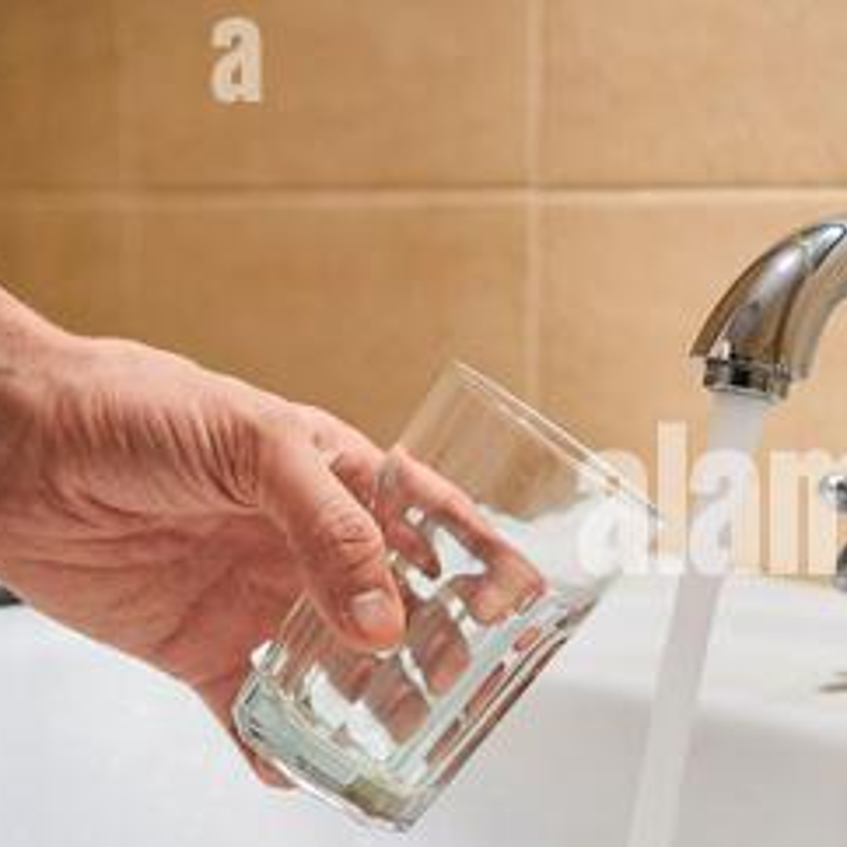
1. What is the distance between the camera and the clear glass tumbler?
A. 1203 mm
B. 626 mm
B
2. So how far away from us is the spot at pixel (512, 365) in this picture?
A. 971 mm
B. 1933 mm
A
3. Camera-to-spot at pixel (614, 796) range?
A. 392 mm
B. 195 mm
C. 786 mm
D. 1577 mm
C
4. For the log: distance between the spot at pixel (726, 232) and the clear glass tumbler at pixel (463, 603)?
A. 162 mm
B. 560 mm
C. 1041 mm
D. 302 mm
D
